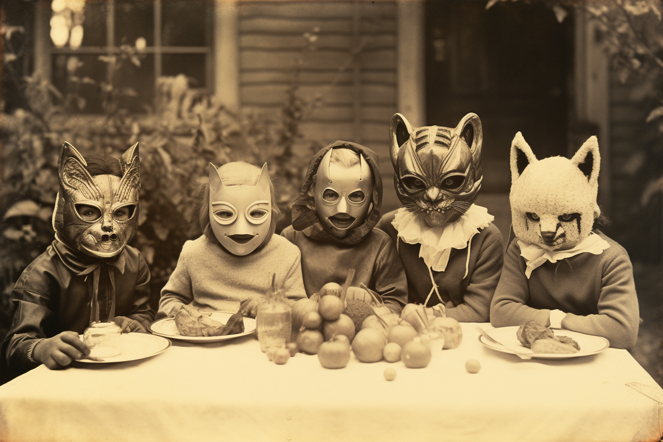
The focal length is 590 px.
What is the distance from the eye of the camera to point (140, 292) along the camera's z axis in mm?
2535

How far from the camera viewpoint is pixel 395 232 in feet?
8.72

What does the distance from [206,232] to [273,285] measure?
55 cm

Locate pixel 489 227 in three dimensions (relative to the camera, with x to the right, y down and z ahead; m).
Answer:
(0.69, 0.03, 2.56)

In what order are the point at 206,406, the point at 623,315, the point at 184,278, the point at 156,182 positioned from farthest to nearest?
the point at 156,182 → the point at 184,278 → the point at 623,315 → the point at 206,406

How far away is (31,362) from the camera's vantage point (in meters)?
2.07

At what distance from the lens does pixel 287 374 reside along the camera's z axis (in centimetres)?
191

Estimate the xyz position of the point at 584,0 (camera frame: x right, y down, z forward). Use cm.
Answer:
(167, -146, 387)

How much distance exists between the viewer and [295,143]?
163 inches

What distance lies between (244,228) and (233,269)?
23cm

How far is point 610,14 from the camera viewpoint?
3828 mm

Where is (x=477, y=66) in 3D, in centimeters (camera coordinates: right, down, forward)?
(106, -112, 425)

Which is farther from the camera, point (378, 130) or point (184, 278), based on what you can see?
point (378, 130)

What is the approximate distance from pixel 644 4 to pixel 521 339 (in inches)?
105

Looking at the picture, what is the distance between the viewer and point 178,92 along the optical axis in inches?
160

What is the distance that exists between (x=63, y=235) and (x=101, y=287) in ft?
0.90

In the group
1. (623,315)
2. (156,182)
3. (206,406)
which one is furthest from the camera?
(156,182)

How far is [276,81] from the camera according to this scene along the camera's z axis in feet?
13.7

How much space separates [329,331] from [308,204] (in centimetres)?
68

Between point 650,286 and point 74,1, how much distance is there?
13.9ft

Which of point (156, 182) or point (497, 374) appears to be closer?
point (497, 374)

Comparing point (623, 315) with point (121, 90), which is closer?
point (623, 315)

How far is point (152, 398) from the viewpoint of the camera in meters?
1.77
